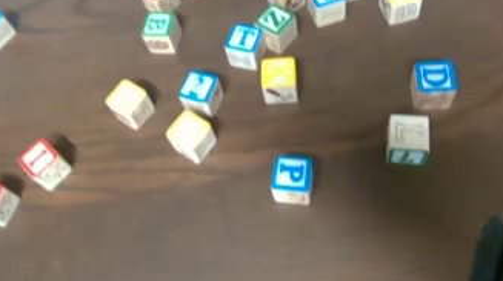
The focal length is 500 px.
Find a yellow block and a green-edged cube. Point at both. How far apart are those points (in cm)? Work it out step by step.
Yellow block: at (277, 71), depth ≈ 44.7 cm
Green-edged cube: at (162, 28), depth ≈ 50.1 cm
Difference in the image plane ≈ 11.9 cm
Depth difference = 50.1 - 44.7 = 5.4 cm
Distance = √(difference in the image plane² + depth difference²) = √(11.9² + 5.4²) = 13.1 cm
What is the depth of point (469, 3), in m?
0.48
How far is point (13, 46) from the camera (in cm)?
57.2
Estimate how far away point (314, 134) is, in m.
0.44
